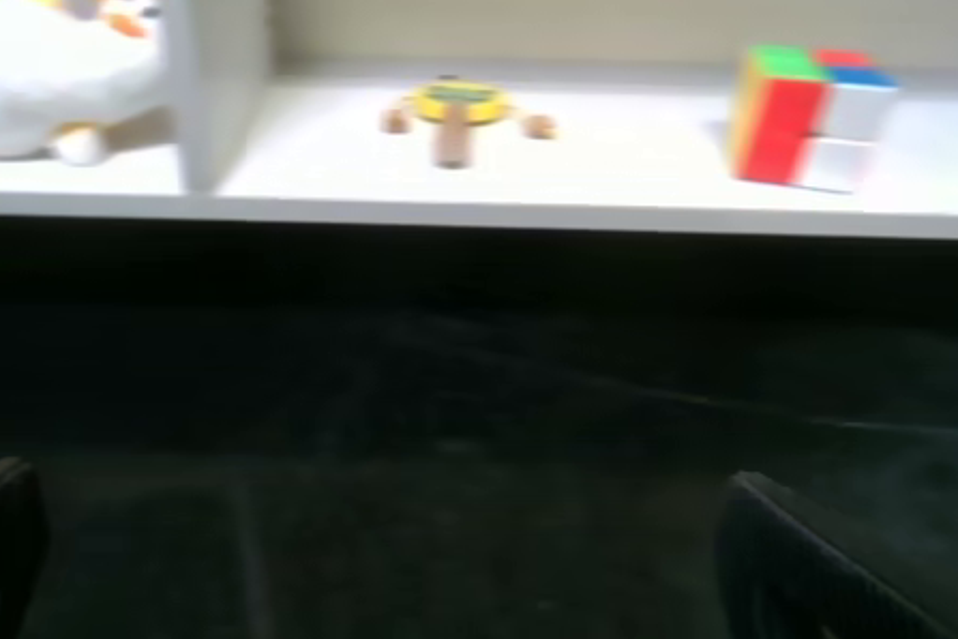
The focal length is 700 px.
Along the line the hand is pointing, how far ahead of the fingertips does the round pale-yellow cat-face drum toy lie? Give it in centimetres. 29.4
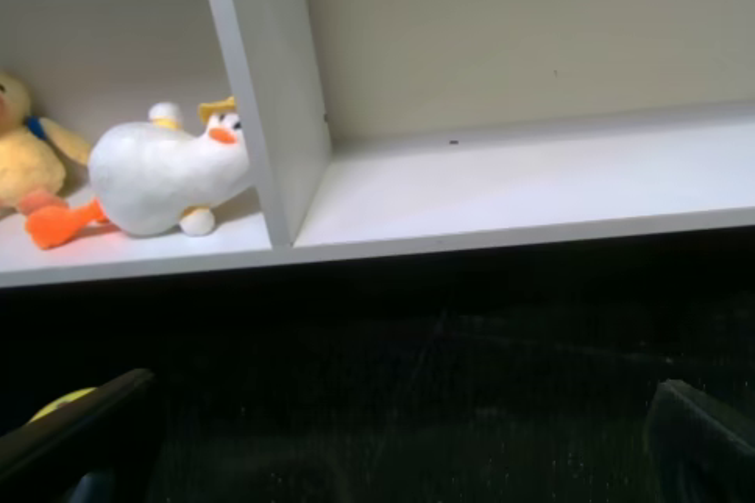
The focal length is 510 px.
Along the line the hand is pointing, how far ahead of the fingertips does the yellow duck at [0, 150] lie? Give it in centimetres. 29.9
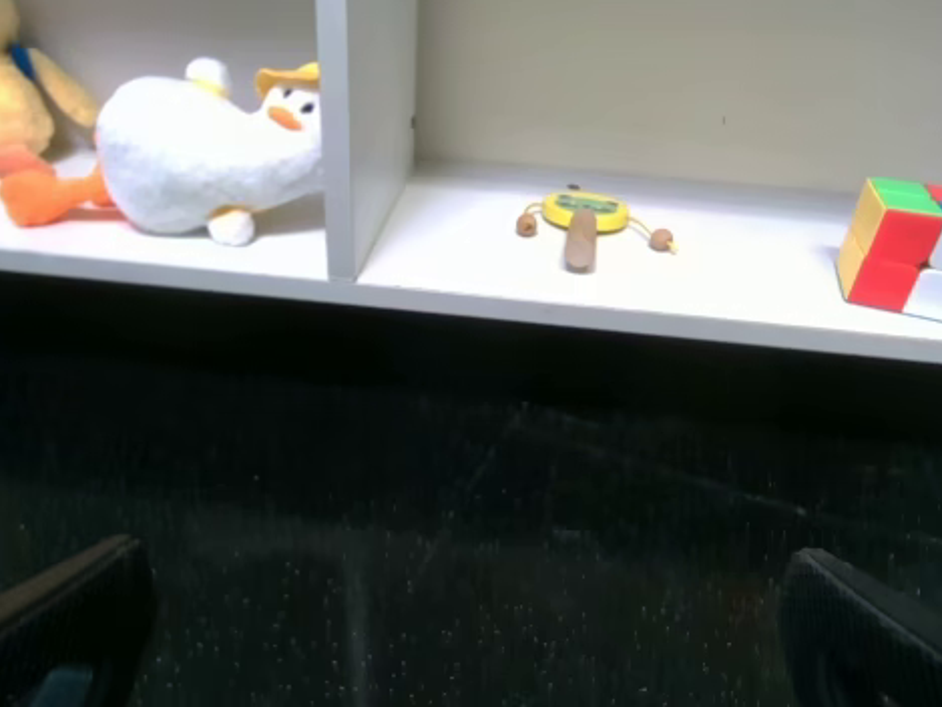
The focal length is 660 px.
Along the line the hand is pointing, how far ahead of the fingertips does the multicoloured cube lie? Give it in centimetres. 21.1
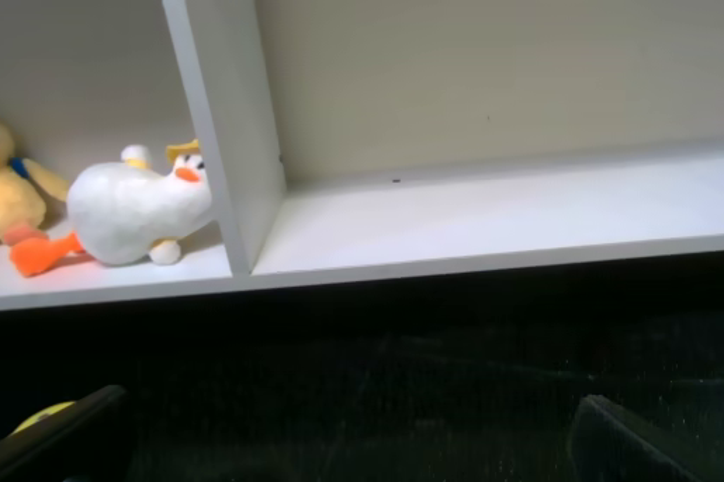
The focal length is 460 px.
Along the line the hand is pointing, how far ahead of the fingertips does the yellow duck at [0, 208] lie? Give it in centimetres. 29.2
